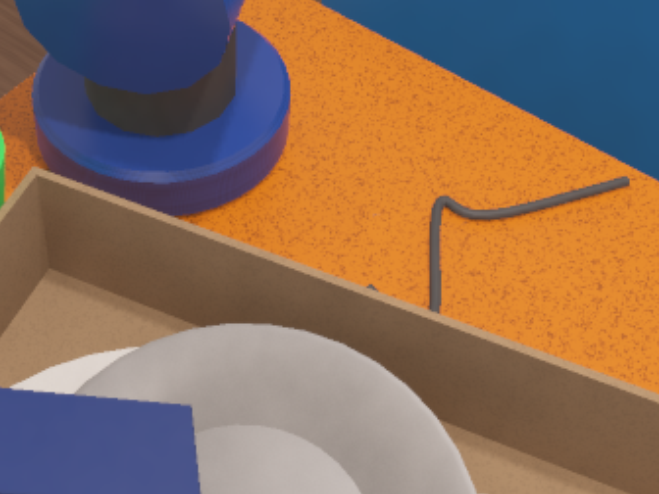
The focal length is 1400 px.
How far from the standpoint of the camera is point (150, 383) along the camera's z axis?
60.3 cm

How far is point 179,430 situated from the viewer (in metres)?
0.53

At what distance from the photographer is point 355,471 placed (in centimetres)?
59.5

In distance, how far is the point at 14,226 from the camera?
661mm

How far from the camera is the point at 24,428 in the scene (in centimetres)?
51.1
